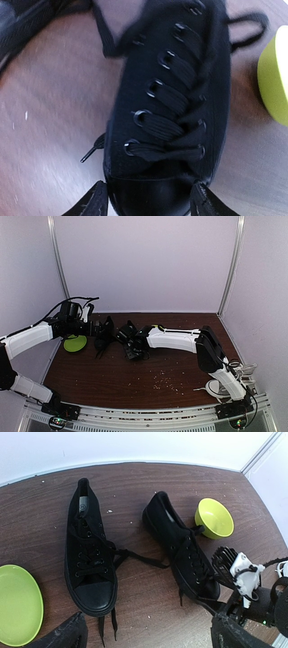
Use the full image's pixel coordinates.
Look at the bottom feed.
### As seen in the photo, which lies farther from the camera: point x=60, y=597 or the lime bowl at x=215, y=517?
The lime bowl at x=215, y=517.

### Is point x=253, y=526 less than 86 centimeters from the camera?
Yes.

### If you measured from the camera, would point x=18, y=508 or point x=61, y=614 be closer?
Point x=61, y=614.

